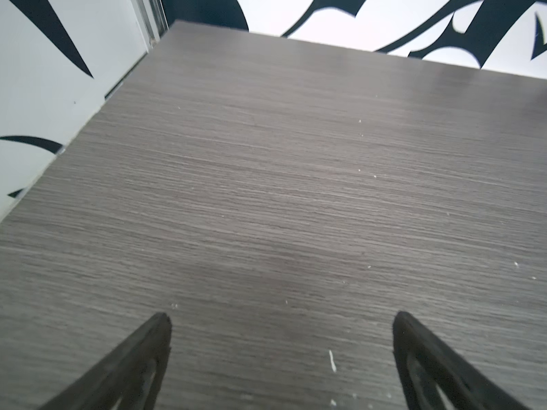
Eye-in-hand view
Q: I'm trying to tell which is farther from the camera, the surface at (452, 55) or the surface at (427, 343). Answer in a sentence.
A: Between the surface at (452, 55) and the surface at (427, 343), the more distant from the lens is the surface at (452, 55).
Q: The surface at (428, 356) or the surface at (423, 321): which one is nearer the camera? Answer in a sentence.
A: Between the surface at (428, 356) and the surface at (423, 321), the lens is nearest to the surface at (428, 356).
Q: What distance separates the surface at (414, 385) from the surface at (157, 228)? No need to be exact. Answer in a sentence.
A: Between the surface at (414, 385) and the surface at (157, 228), the distance is 172 millimeters.
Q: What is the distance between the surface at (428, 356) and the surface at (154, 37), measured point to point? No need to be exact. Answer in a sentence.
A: The distance of the surface at (428, 356) from the surface at (154, 37) is about 506 millimeters.
